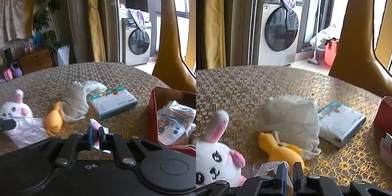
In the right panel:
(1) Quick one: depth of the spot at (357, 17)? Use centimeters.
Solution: I'd say 79.6 centimeters.
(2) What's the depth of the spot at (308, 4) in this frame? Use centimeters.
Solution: Estimated at 223.7 centimeters.
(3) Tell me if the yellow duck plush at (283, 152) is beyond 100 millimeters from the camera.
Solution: yes
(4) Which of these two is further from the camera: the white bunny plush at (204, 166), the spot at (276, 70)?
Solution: The spot at (276, 70) lies farther out.
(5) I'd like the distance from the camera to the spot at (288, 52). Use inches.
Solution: I'd say 85.7 inches.
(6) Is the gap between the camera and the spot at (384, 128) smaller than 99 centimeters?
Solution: yes
